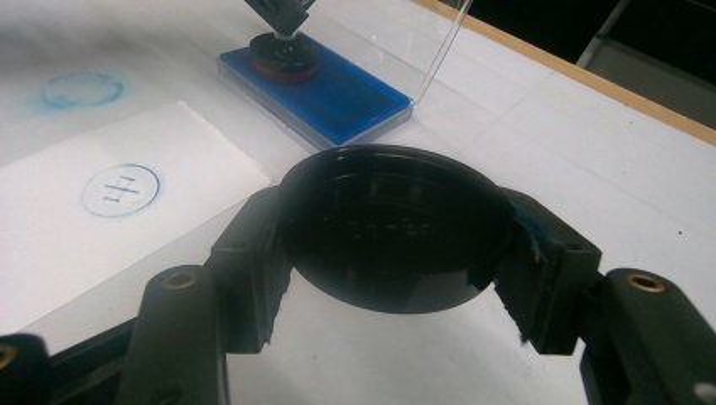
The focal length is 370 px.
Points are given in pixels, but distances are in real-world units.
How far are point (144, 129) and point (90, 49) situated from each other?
11.4 centimetres

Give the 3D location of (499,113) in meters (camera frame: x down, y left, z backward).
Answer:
(-0.079, -0.126, -0.327)

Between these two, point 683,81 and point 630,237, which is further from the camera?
point 683,81

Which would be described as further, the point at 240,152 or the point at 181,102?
the point at 181,102

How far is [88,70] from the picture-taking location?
0.895 ft

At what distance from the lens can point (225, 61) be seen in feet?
0.931

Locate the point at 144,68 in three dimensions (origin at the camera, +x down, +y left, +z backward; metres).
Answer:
(-0.105, 0.167, -0.286)

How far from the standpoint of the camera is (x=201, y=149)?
0.780 feet

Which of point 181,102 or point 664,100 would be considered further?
point 664,100

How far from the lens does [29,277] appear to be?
0.166m

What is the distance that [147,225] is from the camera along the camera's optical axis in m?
0.193

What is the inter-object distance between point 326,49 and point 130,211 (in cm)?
20.7

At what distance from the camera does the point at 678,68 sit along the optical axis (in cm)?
136.4

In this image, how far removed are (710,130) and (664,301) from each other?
50.7 cm

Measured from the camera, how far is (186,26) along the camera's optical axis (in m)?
0.341

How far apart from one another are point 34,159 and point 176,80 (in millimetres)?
111

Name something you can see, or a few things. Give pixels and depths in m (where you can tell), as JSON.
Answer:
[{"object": "stamp", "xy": [282, 53], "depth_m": 0.273}, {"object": "round black cap", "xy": [392, 245]}, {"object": "blue round imprint", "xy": [120, 189], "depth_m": 0.205}]

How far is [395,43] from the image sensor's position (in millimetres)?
390
